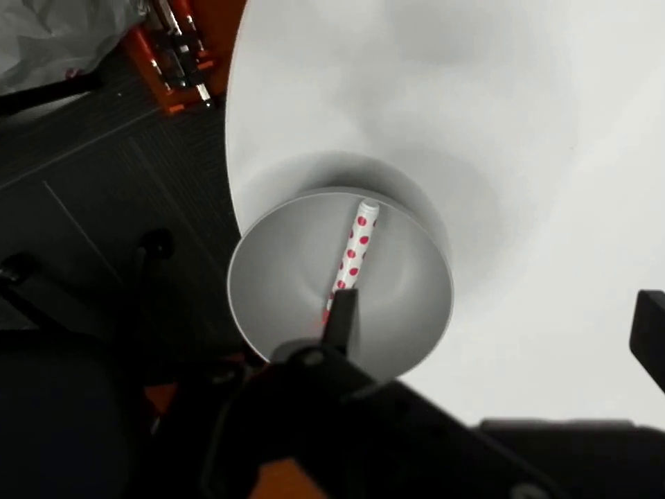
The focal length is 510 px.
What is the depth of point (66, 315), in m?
1.34
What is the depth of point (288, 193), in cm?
41.8
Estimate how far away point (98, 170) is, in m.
1.16
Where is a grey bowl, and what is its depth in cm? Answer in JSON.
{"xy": [285, 271], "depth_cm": 42.9}
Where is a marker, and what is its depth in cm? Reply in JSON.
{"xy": [352, 253], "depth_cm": 42.0}
